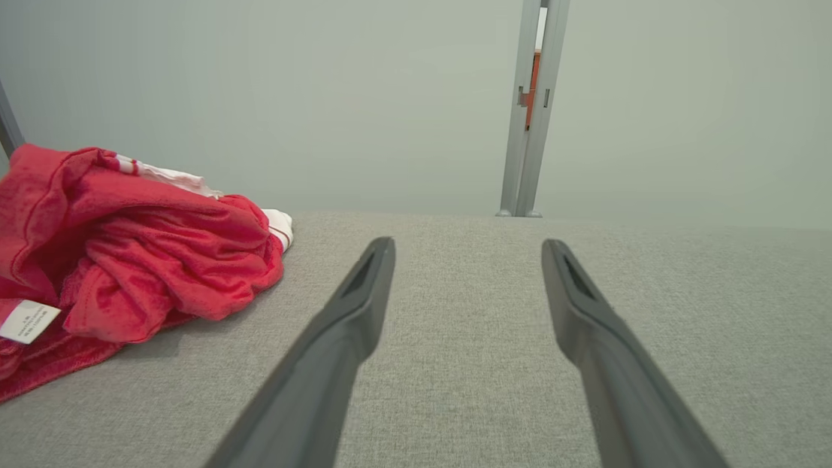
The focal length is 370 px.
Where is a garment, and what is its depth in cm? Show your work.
Position in the image: (120, 247)
Edge pixels: (70, 153), (141, 341)
Span in the image = sqrt((141 - 70)^2 + (341 - 153)^2) = 201 px
Real span: about 13.6 cm
Distance = focal length * real span / span in the image = 370 * 13.6 / 201 = 25.0 cm
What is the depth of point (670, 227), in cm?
49.7
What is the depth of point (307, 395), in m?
0.063
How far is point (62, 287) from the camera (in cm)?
25.2
